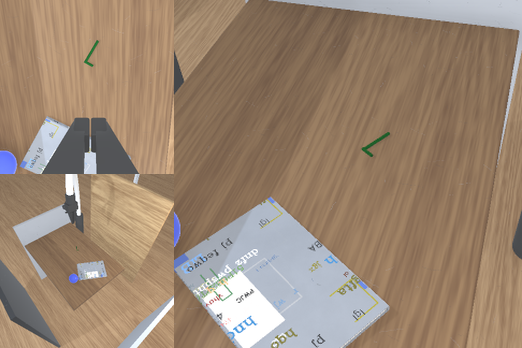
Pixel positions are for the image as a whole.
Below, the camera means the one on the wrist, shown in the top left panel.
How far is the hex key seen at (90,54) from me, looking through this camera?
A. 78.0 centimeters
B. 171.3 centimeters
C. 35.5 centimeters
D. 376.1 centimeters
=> C
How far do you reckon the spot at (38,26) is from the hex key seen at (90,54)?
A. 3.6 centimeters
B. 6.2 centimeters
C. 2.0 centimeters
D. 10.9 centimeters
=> D
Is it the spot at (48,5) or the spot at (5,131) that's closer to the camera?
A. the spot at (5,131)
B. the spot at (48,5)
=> B
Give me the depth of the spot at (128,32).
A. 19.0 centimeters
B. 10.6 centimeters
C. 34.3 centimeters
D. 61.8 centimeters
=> C
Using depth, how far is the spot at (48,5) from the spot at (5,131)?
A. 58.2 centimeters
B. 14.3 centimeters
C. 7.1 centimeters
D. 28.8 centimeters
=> D
